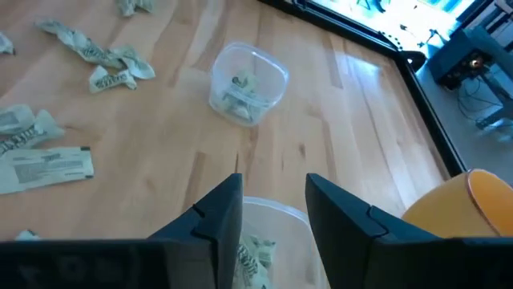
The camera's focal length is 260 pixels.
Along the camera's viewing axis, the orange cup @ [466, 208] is 22.6 cm out.
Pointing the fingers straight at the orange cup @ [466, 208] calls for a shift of 17.4 cm to the right and 7.7 cm down.
